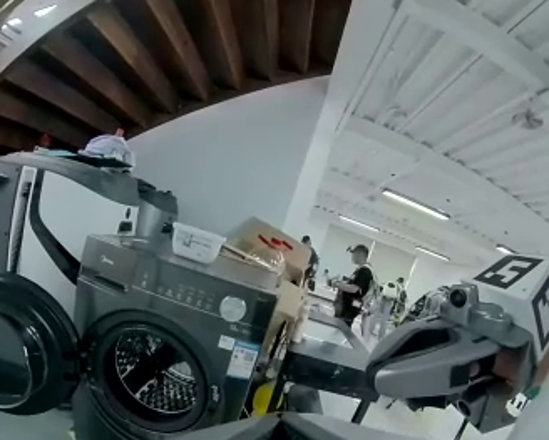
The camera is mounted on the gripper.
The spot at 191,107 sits 84.8 in from the camera.
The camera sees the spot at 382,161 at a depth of 141.7 in.
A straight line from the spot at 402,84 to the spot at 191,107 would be 71.2 in long.
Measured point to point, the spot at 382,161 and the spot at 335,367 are 129.9 in apart.
